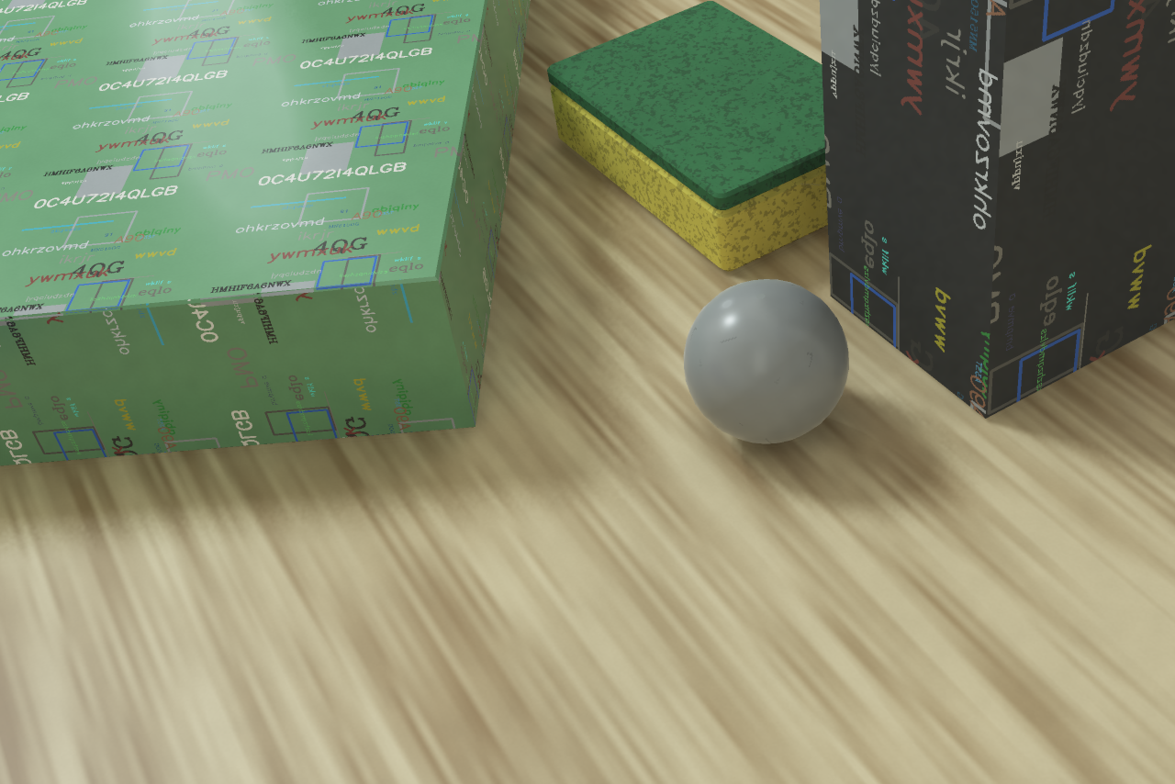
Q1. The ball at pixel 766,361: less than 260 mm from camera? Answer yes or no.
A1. No.

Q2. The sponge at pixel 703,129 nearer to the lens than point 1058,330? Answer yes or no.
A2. No.

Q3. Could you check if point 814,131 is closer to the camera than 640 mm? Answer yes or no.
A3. Yes.

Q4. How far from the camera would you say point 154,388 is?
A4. I'd say 407 mm.

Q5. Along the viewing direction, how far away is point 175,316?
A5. Point 175,316 sits about 390 mm away.

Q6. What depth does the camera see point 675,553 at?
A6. 368 mm or so.

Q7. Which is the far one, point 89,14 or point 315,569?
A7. I think point 89,14.

